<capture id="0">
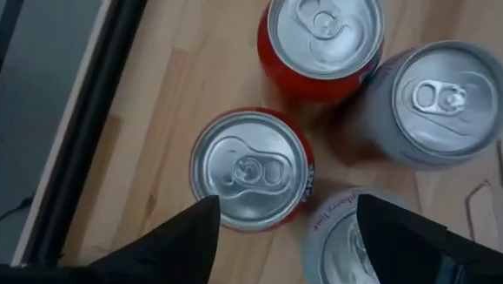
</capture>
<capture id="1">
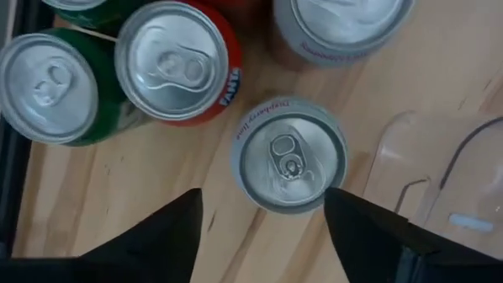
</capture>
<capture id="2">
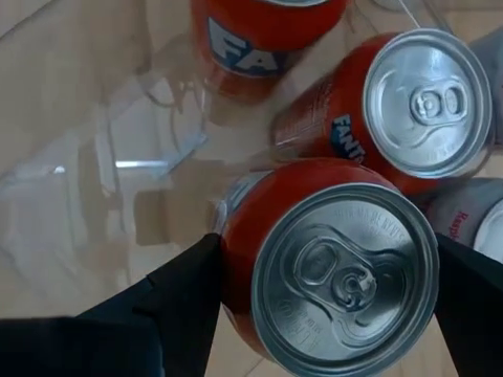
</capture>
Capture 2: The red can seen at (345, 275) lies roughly 0.022 m from the fingertips.
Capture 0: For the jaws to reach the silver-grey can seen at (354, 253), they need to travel 0.032 m to the right, 0.026 m down and 0.007 m forward.
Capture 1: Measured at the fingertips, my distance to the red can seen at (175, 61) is 0.076 m.
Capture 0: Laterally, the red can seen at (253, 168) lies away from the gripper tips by 0.013 m to the left.
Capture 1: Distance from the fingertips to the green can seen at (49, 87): 0.120 m.
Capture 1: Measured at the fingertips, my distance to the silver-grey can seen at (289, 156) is 0.036 m.
